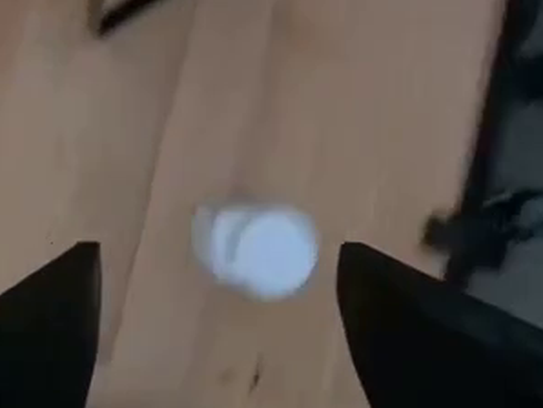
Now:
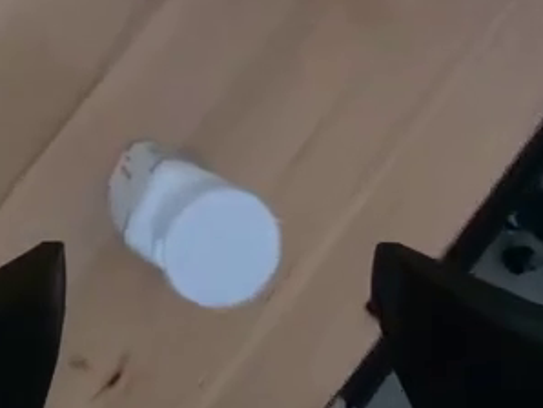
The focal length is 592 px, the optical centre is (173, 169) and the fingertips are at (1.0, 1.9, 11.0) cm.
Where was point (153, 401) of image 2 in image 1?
[292, 383]
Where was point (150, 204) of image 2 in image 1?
[219, 247]
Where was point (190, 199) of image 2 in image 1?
[240, 233]
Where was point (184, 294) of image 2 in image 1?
[263, 293]
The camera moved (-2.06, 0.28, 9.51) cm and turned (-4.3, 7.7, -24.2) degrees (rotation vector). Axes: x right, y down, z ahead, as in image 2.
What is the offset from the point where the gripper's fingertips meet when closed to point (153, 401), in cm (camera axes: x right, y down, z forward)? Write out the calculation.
Same point in image 1: (292, 383)
Lens distortion: small
Without the rotation = (292, 383) rotated by (4.3, -7.7, 24.2) degrees = (126, 346)
Shift in y = 346 − 401 = -55 px
Pixels from centre = 346 − 169 = 177 px
Depth = (focal length × move down − pixels from centre × move ahead) ÷ shift = (592 × 0.28 − 177 × 9.51) ÷ (-55) = (165.76 − 1683.27) ÷ (-55) = -1517.51 ÷ (-55) = 27.6 cm
Right of the camera = (x − centre x) × depth ÷ focal length = (153 − 173) × 27.6 ÷ 592 = -0.9 cm
Down from the camera = (y − centre y) × depth ÷ focal length = (401 − 169) × 27.6 ÷ 592 = 10.8 cm
Offset = (right, down, depth) − fingertips = (-0.9, 10.8, 27.6) − (1.0, 1.9, 11.0) = (-1.9, 8.9, 16.6) cm
Would closing now pinch that exact spot? no
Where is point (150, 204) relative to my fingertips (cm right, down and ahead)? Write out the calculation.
Same point in image 1: (219, 247)
Lens distortion: small
Without the rotation = (219, 247) rotated by (4.3, -7.7, 24.2) degrees = (115, 199)
Shift in x = 115 − 150 = -35 px
Pixels from centre = 115 − 173 = -58 px
Depth = (focal length × move right − pixels from centre × move ahead) ÷ shift = (592 × (-2.06) − (-58) × 9.51) ÷ (-35) = (-1219.52 − (-551.58)) ÷ (-35) = -667.94 ÷ (-35) = 19.1 cm
Right of the camera = (x − centre x) × depth ÷ focal length = (150 − 173) × 19.1 ÷ 592 = -0.7 cm
Down from the camera = (y − centre y) × depth ÷ focal length = (204 − 169) × 19.1 ÷ 592 = 1.1 cm
Offset = (right, down, depth) − fingertips = (-0.7, 1.1, 19.1) − (1.0, 1.9, 11.0) = (-1.7, -0.8, 8.1) cm
Would closing now pinch that exact spot? no
